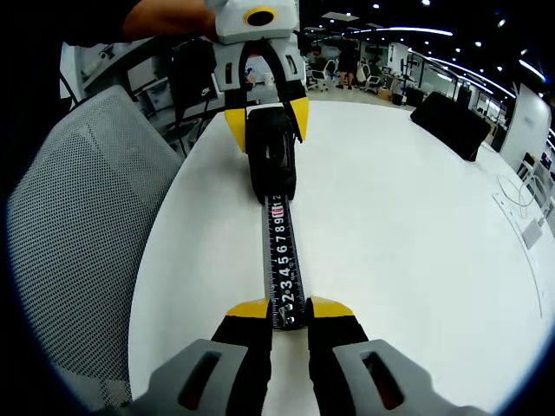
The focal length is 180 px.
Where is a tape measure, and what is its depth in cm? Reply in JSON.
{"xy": [288, 299], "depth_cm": 11.7}
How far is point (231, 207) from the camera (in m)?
0.192
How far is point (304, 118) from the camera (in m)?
0.173
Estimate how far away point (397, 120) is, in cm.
38.6
